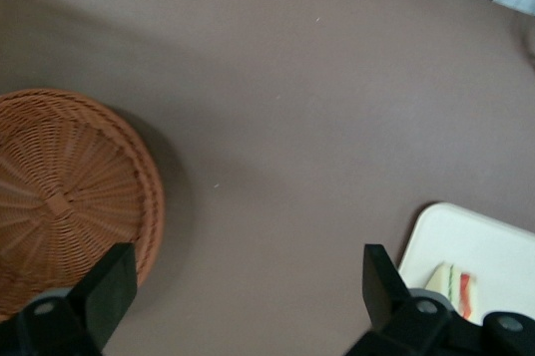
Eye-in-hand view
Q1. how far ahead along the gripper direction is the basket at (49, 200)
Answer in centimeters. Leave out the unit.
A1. 32.1

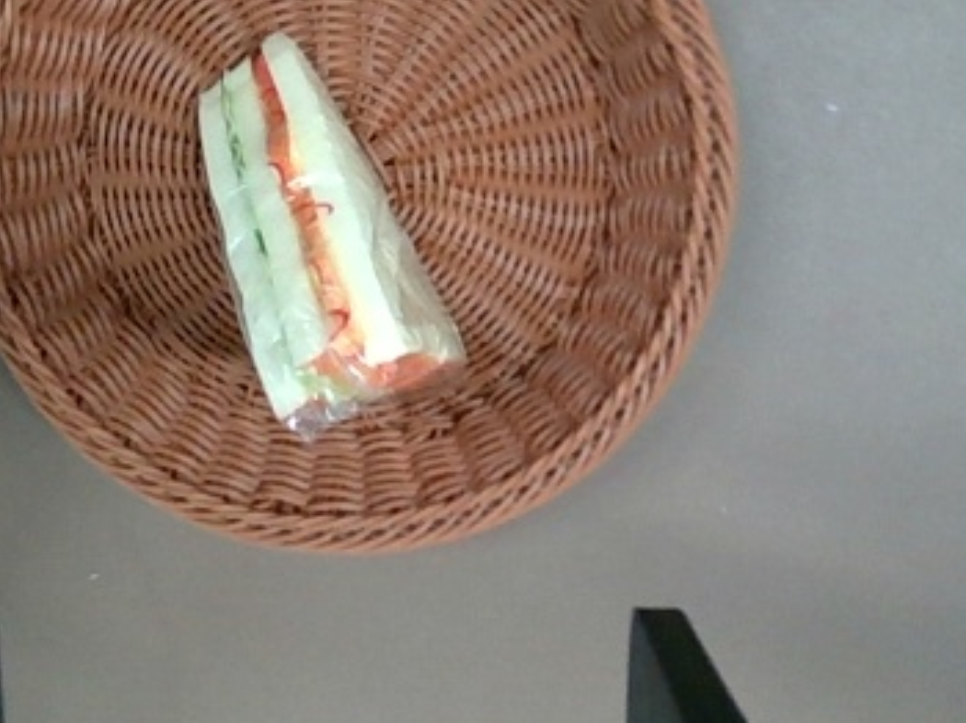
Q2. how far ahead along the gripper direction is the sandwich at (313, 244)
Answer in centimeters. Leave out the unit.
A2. 20.2

